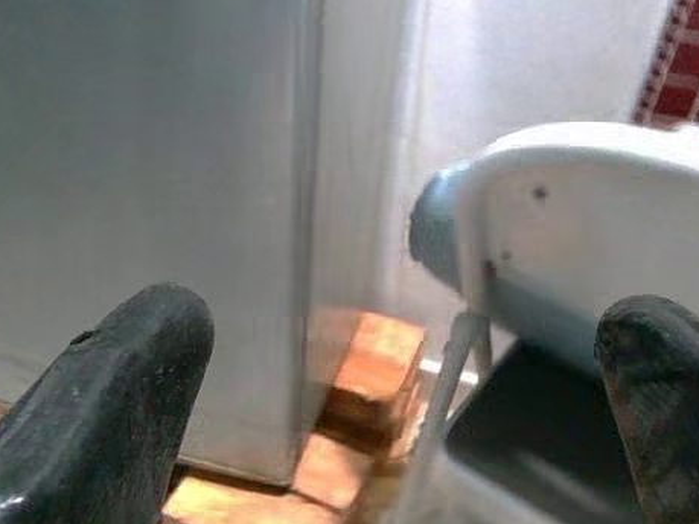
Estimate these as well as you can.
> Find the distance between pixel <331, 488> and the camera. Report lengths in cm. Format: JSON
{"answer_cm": 75.3}
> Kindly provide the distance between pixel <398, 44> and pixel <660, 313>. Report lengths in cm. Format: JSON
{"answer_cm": 73.1}
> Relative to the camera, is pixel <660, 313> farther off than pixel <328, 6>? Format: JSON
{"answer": false}
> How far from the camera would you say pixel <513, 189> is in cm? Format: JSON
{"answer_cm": 41.8}
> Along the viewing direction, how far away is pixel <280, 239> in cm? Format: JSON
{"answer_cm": 55.6}
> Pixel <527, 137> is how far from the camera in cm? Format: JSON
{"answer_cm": 39.1}
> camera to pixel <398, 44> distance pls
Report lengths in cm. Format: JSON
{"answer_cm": 76.6}
